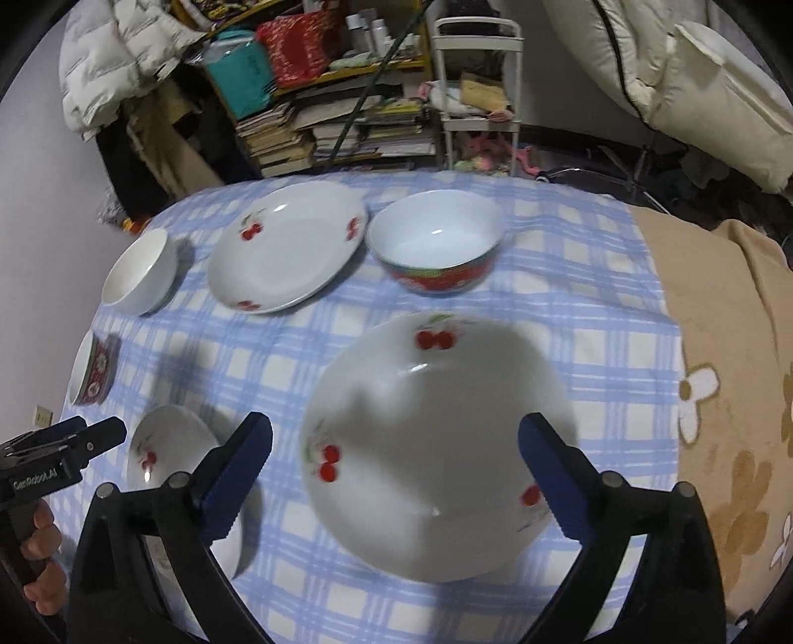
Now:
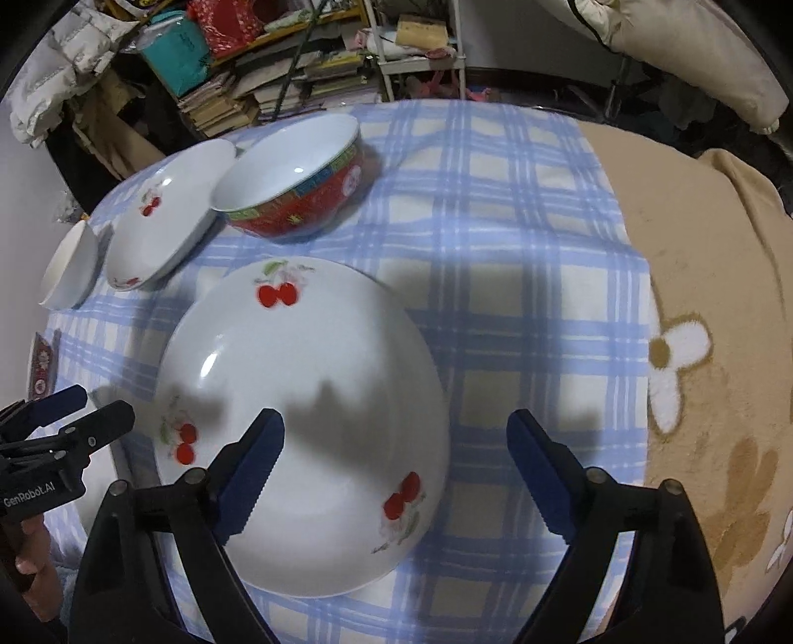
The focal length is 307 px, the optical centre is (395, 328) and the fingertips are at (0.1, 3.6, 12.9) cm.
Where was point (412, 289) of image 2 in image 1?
[540, 345]
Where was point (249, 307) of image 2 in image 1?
[406, 348]
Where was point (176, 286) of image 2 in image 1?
[307, 317]
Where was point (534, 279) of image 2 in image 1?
[612, 341]
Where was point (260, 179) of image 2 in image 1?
[402, 233]
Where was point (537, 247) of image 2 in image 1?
[615, 319]
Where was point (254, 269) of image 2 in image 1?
[420, 317]
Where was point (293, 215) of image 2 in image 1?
[461, 280]
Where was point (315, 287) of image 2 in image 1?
[473, 338]
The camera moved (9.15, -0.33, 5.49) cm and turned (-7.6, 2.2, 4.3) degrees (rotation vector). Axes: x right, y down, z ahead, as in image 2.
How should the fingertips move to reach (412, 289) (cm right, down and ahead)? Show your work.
Match in image 1: (540, 345)
Lens distortion: too large to triangulate
Depth ~ 16.4 cm
Right of the camera = (x - centre x) * depth / focal length = (412 - 395) * 16.4 / 307 = 0.9 cm
Down from the camera = (y - centre y) * depth / focal length = (289 - 328) * 16.4 / 307 = -2.1 cm
From the fingertips = (right, down, depth) - fingertips = (0.9, -2.1, 16.4) - (0.1, 3.6, 12.9) = (0.8, -5.7, 3.5) cm
Between the fingers? no
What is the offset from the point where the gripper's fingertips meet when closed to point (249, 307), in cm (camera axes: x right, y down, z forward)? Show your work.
Match in image 1: (406, 348)
Lens distortion: too large to triangulate
Depth ~ 17.8 cm
Right of the camera ~ -9.3 cm
Down from the camera ~ -1.3 cm
From the fingertips = (right, down, depth) - fingertips = (-9.3, -1.3, 17.8) - (0.1, 3.6, 12.9) = (-9.4, -4.9, 4.9) cm
Between the fingers? no
